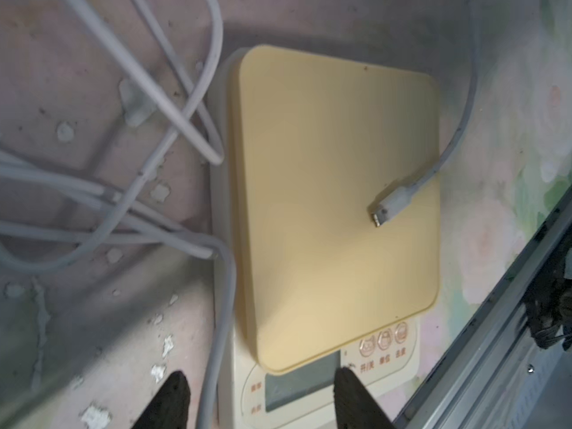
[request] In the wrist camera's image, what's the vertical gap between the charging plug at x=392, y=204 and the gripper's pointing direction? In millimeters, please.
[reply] 21 mm up
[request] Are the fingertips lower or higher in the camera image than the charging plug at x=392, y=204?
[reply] lower
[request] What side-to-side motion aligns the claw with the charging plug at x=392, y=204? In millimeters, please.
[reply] 66 mm right
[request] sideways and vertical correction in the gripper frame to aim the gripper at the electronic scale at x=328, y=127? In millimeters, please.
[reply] 29 mm right, 58 mm up
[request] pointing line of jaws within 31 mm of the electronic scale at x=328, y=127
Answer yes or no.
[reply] no
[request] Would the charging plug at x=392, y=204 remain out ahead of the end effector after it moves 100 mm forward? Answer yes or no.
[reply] no
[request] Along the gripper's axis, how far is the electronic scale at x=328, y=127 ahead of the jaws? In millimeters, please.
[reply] 68 mm
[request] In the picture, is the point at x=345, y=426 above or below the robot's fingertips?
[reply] below
